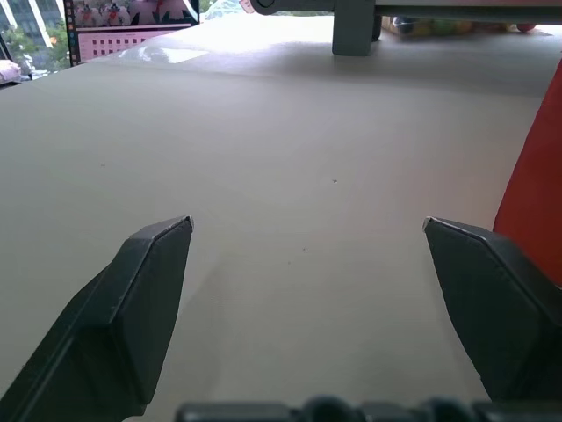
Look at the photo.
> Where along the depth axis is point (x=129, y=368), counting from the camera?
The camera is 6.3 cm from point (x=129, y=368).
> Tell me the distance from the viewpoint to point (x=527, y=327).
Point (x=527, y=327) sits about 6.1 cm away.
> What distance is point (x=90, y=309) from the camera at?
Point (x=90, y=309) sits about 6.0 cm away.
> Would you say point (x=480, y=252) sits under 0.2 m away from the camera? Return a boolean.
True
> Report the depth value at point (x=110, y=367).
Point (x=110, y=367) sits about 6.2 cm away.
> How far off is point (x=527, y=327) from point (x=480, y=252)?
Roughly 1.8 cm.
